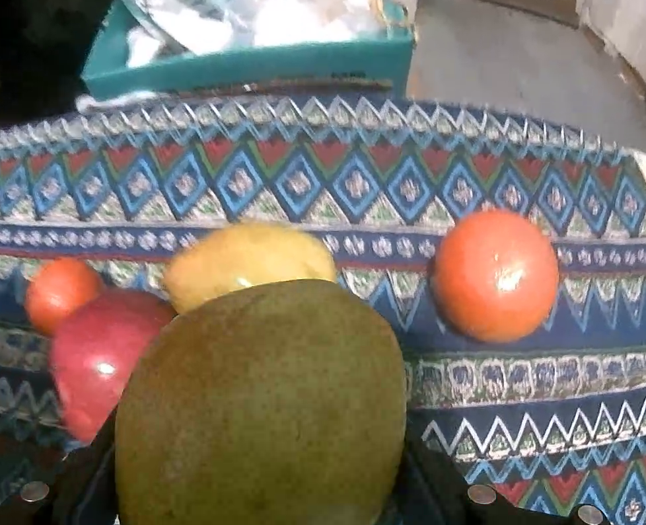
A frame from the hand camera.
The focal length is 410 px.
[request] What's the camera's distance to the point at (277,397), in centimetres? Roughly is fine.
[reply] 7 cm
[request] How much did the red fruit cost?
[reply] I can't tell the red fruit's price from the photo.
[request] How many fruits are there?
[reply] Five fruits
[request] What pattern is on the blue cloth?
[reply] Diamonds and zigzags in bands
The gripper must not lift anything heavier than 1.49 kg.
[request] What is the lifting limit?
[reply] The lifting limit is 1.49 kg.
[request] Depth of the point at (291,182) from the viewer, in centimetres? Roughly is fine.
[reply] 25 cm
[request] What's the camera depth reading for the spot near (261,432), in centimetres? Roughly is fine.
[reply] 7 cm
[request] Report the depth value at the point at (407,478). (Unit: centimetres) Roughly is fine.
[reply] 8 cm
